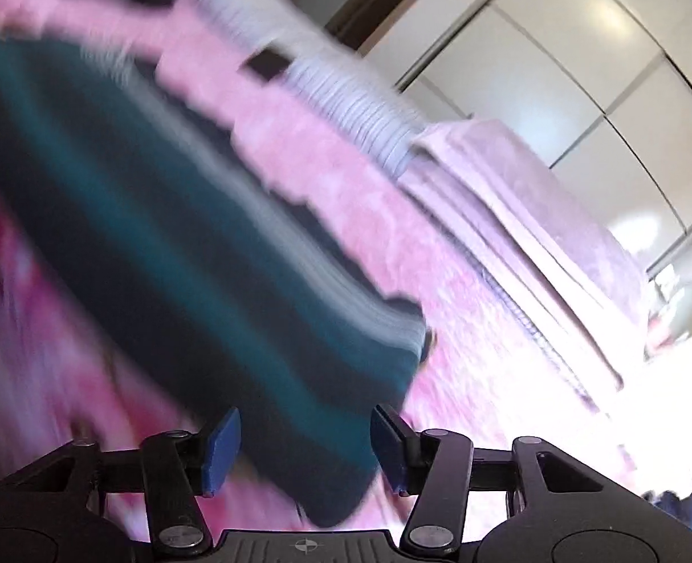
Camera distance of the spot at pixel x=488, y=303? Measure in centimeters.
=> Roughly 81.8 cm from the viewpoint.
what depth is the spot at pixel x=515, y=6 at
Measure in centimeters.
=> 183.6 cm.
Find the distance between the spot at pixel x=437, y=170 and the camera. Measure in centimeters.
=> Close to 83.6 cm.
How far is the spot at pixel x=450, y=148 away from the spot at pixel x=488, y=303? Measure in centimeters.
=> Somewhere around 32.4 cm.
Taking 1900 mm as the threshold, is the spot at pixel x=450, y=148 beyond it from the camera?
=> No.
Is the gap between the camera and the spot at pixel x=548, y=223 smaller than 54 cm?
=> No.
